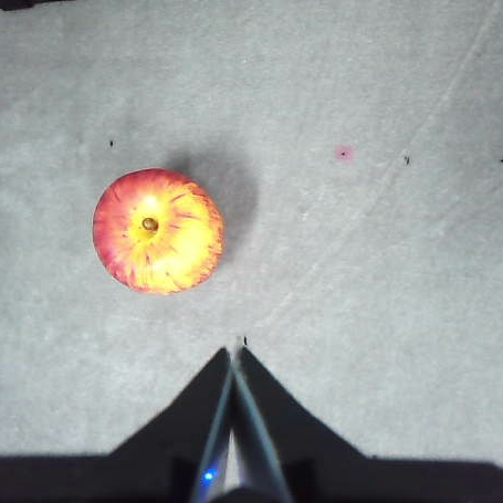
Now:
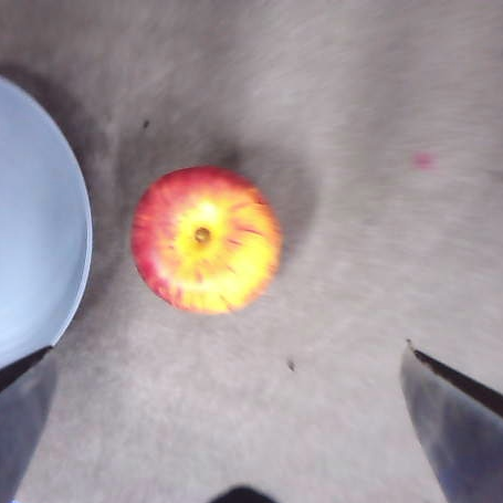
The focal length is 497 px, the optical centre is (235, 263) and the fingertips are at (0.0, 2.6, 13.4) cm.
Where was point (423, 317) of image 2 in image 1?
[352, 287]
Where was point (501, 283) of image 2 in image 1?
[413, 251]
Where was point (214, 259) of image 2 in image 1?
[159, 242]
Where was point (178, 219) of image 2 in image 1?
[129, 212]
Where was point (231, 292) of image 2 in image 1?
[175, 269]
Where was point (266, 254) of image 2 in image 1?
[205, 236]
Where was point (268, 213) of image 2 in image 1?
[205, 203]
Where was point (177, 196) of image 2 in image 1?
[127, 193]
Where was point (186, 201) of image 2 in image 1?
[134, 197]
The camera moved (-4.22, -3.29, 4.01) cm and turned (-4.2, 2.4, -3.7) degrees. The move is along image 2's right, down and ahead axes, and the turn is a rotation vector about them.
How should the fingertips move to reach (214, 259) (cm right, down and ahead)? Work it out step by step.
Match in image 1: (159, 242)
Lens distortion: small
Without the rotation = (159, 242) rotated by (4.2, -2.4, 3.7) degrees = (140, 199)
Shift in x = 140 − 214 = -74 px
Pixels from centre = 140 − 235 = -95 px
Depth = (focal length × move right − pixels from centre × move ahead) / shift = (497 × (-4.22) − (-95) × 4.01) / (-74) = (-2097.34 − (-380.95)) / (-74) = -1716.39 / (-74) = 23.2 cm
Right of the camera = (x − centre x) × depth / focal length = (214 − 235) × 23.2 / 497 = -1.0 cm
Down from the camera = (y − centre y) × depth / focal length = (259 − 263) × 23.2 / 497 = -0.2 cm
Offset = (right, down, depth) − fingertips = (-1.0, -0.2, 23.2) − (0.0, 2.6, 13.4) = (-1.0, -2.8, 9.8) cm
Would the fingertips close on that exact spot? no
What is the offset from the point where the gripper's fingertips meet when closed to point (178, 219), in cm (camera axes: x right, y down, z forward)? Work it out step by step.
Match in image 1: (129, 212)
Lens distortion: small
Without the rotation = (129, 212) rotated by (4.2, -2.4, 3.7) degrees = (111, 167)
Shift in x = 111 − 178 = -67 px
Pixels from centre = 111 − 235 = -124 px
Depth = (focal length × move right − pixels from centre × move ahead) / shift = (497 × (-4.22) − (-124) × 4.01) / (-67) = (-2097.34 − (-497.24)) / (-67) = -1600.1 / (-67) = 23.9 cm
Right of the camera = (x − centre x) × depth / focal length = (178 − 235) × 23.9 / 497 = -2.7 cm
Down from the camera = (y − centre y) × depth / focal length = (219 − 263) × 23.9 / 497 = -2.1 cm
Offset = (right, down, depth) − fingertips = (-2.7, -2.1, 23.9) − (0.0, 2.6, 13.4) = (-2.7, -4.7, 10.5) cm
Would the fingertips close on that exact spot? no
